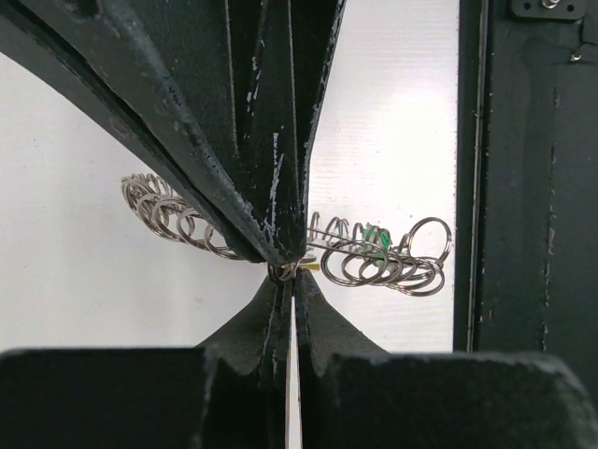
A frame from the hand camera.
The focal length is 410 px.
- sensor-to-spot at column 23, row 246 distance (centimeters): 33.7
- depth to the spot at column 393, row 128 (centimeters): 35.2
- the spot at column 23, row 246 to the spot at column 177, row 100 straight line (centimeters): 33.8
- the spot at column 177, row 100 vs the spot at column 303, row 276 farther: spot at column 303, row 276
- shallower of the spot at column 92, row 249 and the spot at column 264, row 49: spot at column 264, row 49
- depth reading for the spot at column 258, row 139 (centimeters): 9.9
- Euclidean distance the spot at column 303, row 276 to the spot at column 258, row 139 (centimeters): 5.2
